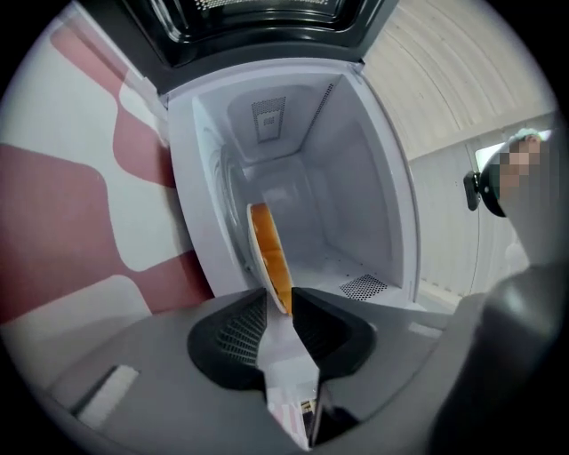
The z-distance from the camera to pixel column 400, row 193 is 11.5 centimetres.
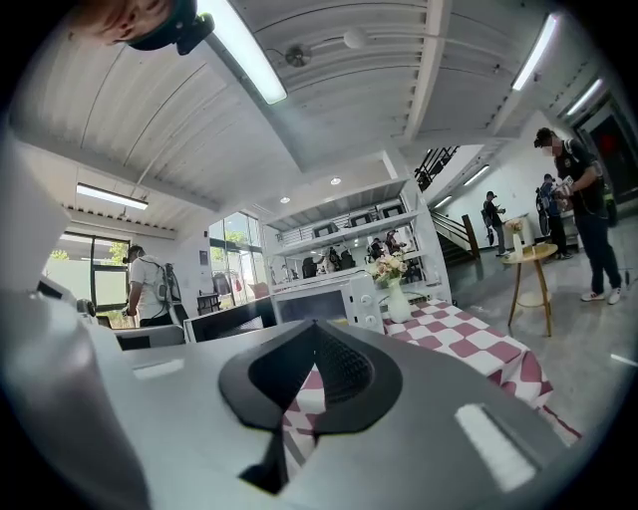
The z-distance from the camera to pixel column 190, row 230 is 303.5 centimetres.
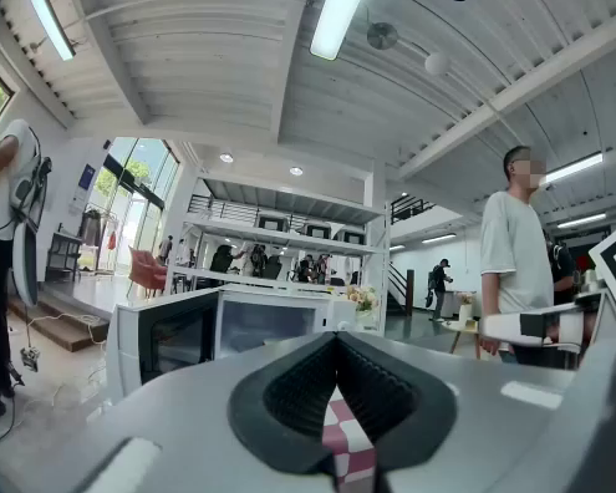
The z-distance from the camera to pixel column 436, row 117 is 151.5 centimetres.
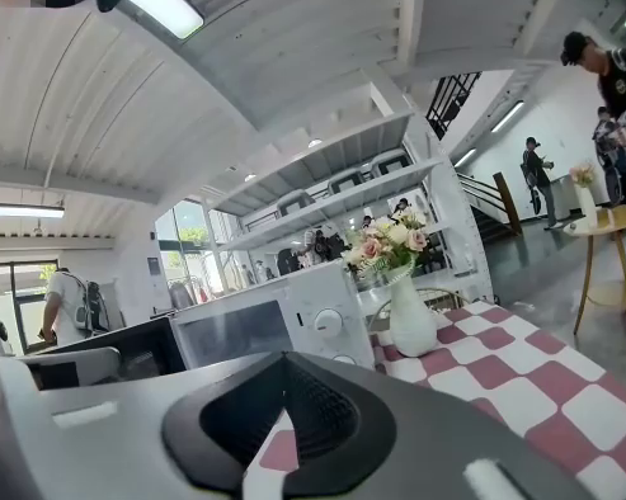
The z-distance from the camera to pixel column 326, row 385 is 6.8 centimetres.
